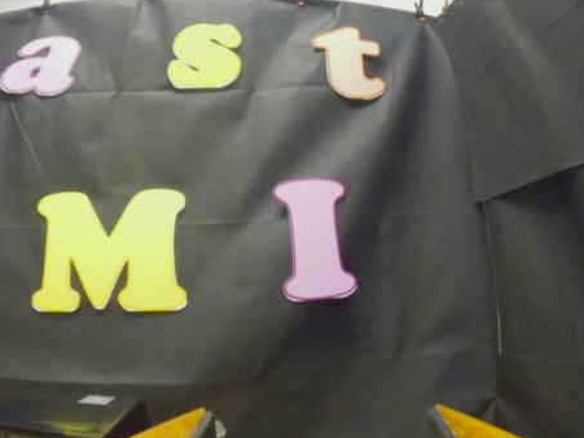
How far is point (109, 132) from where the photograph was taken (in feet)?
2.937

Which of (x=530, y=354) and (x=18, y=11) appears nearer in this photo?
(x=530, y=354)

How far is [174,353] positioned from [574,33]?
1.099m

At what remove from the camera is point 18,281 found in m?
0.759

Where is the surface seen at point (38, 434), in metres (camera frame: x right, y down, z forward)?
(-0.325, 0.294, 0.380)

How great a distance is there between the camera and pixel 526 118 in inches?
30.59

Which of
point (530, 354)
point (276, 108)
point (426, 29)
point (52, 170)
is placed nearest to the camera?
point (530, 354)

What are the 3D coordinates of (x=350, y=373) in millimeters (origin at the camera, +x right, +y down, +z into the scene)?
(125, 378, 833)

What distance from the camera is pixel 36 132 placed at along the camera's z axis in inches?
33.75

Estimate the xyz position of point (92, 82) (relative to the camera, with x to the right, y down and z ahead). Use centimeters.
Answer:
(-50.6, -40.2, 91.9)

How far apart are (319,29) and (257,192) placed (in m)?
0.588

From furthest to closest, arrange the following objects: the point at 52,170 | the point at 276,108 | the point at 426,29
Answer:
the point at 426,29 → the point at 276,108 → the point at 52,170

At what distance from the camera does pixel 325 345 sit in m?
0.845

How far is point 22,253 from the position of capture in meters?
0.777

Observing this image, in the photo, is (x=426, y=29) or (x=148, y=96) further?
(x=426, y=29)

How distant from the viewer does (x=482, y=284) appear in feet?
2.949

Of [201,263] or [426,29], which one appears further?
[426,29]

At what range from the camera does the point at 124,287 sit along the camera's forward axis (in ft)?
2.670

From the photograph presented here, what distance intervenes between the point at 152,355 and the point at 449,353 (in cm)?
66.2

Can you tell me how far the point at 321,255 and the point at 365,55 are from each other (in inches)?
25.35

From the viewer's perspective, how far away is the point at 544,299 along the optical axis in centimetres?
71.5

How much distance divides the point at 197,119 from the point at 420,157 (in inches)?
21.68

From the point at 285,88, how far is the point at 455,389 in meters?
0.922
